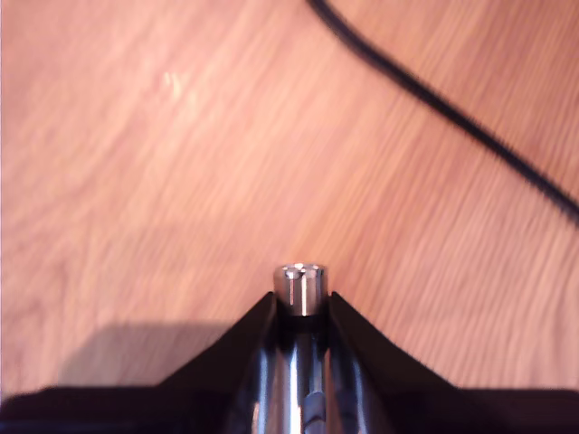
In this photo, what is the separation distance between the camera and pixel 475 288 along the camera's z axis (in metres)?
0.16

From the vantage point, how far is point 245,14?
0.450 feet

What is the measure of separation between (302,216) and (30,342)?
0.09 meters

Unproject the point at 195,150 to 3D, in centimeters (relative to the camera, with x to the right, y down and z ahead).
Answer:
(-3.2, -2.2, 13.4)

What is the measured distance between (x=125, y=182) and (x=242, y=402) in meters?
0.08

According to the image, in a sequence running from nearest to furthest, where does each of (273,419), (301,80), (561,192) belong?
1. (273,419)
2. (301,80)
3. (561,192)

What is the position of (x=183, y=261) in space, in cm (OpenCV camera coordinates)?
(-3.6, 1.4, 13.3)

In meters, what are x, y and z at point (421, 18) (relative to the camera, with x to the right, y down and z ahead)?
(0.046, -0.073, 0.152)

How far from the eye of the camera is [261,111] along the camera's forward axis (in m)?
0.14

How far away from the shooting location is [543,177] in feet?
0.53

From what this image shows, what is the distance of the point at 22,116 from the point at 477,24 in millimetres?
160

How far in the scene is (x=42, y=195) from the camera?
0.12 m

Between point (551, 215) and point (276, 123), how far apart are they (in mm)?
116

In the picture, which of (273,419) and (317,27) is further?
(317,27)

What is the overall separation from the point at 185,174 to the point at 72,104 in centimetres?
3.9

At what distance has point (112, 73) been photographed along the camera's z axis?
12.8 cm

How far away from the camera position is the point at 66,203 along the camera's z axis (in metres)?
0.12

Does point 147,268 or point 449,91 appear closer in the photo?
point 147,268

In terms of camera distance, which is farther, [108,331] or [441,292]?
[441,292]

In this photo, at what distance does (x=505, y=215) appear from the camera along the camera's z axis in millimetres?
160

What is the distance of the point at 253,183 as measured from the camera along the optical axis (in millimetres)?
138

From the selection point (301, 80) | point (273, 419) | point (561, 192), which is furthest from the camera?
point (561, 192)

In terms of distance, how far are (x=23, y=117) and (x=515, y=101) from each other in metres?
0.17
